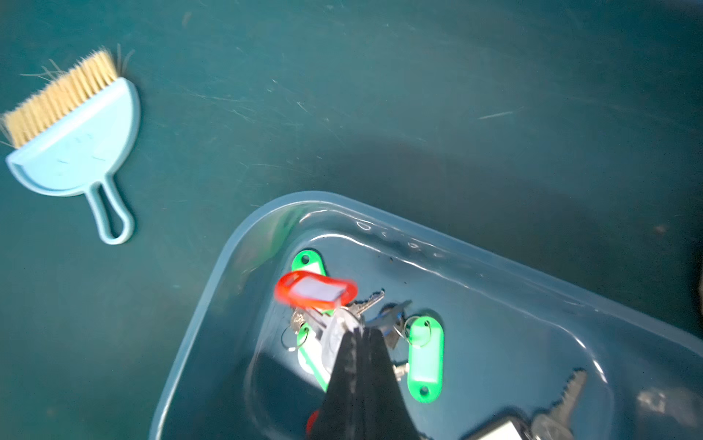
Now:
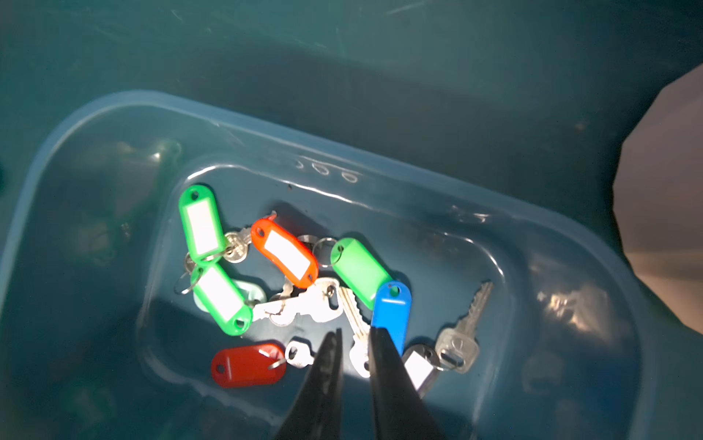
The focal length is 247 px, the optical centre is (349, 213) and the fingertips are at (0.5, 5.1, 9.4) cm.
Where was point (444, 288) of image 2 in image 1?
[537, 372]
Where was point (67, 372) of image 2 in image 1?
[200, 425]
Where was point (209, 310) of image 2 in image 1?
[313, 372]
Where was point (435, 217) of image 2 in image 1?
[527, 302]
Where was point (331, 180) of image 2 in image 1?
[432, 259]
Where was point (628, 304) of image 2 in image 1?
out of view
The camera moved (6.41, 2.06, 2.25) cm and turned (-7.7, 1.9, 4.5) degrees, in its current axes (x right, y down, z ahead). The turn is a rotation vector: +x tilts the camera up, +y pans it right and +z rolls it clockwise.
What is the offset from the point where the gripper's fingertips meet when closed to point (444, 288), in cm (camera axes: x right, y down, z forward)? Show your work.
Same point in image 1: (537, 372)
Lens distortion: small
With the camera's turn undone = (537, 372) rotated by (7.7, -1.9, -4.5) degrees = (522, 312)
Shift in x = 522 - 444 = 78 px
Pixels from centre = 522 - 349 = 173 px
Depth = (focal length * move right - pixels from centre * move ahead) / shift = (247 * 6.41 - 173 * 2.25) / 78 = (1583.27 - 389.25) / 78 = 1194.02 / 78 = 15.3 cm
Right of the camera: about 5.9 cm
Down from the camera: about 4.4 cm
Offset = (right, down, depth) - fingertips = (5.9, 4.4, 15.3) - (0.5, 5.1, 9.4) = (5.4, -0.7, 5.9) cm
Would closing now pinch that exact spot? no
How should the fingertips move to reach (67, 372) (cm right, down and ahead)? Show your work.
Same point in image 1: (200, 425)
Lens distortion: small
With the camera's turn undone = (200, 425) rotated by (7.7, -1.9, -4.5) degrees = (219, 386)
Shift in x = 219 - 67 = 152 px
Pixels from centre = 219 - 349 = -130 px
Depth = (focal length * move right - pixels from centre * move ahead) / shift = (247 * 6.41 - (-130) * 2.25) / 152 = (1583.27 - (-292.5)) / 152 = 1875.77 / 152 = 12.3 cm
Right of the camera: about -14.1 cm
Down from the camera: about 7.4 cm
Offset = (right, down, depth) - fingertips = (-14.1, 7.4, 12.3) - (0.5, 5.1, 9.4) = (-14.6, 2.3, 2.9) cm
Would closing now pinch that exact spot? no
